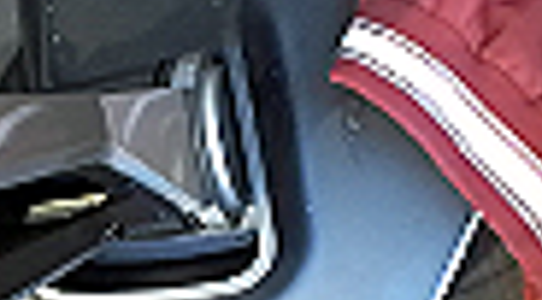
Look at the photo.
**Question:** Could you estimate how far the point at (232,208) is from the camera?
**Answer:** 352 millimeters

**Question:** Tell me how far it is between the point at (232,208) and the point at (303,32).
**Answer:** 140 millimeters

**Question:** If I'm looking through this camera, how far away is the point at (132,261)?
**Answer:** 405 millimeters

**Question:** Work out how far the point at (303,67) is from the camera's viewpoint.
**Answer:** 386 millimeters

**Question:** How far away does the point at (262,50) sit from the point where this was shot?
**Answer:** 391 millimeters

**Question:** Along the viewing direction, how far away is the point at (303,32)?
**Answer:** 387 millimeters

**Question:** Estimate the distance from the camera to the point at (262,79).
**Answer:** 390 millimeters

